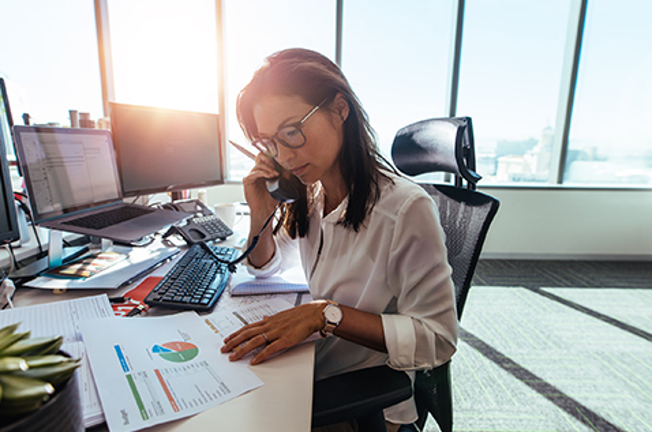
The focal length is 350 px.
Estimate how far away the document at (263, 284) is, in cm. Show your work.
Edges: (229, 282), (307, 282)
Real span across the line of sight ≈ 21.9 cm
Span in pixels = 307 − 229 = 78 px
Distance = focal length × real span ÷ span in pixels = 350 × 21.9 ÷ 78 = 98.3 cm
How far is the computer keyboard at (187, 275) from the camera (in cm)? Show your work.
Edges: (144, 301), (238, 250)
Real span across the line of sight ≈ 27.0 cm
Span in pixels = √((238 − 144)² + (301 − 250)²) = 107 px
Distance = focal length × real span ÷ span in pixels = 350 × 27.0 ÷ 107 = 88.3 cm
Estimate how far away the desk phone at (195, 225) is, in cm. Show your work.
Edges: (163, 237), (231, 229)
Real span across the line of sight ≈ 28.5 cm
Span in pixels = √((231 − 163)² + (237 − 229)²) = 68 px
Distance = focal length × real span ÷ span in pixels = 350 × 28.5 ÷ 68 = 146.7 cm
